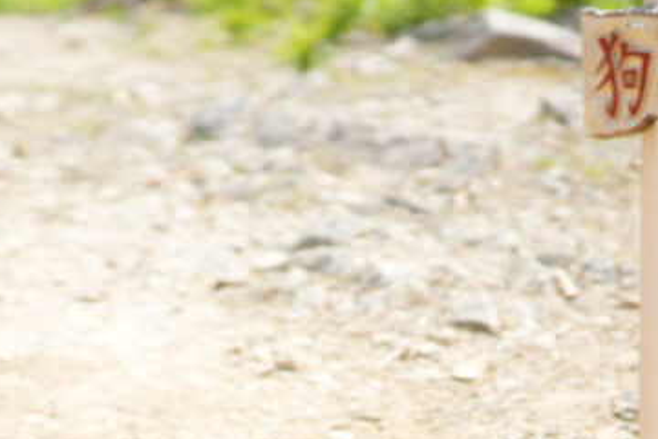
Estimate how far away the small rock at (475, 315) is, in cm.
465.6
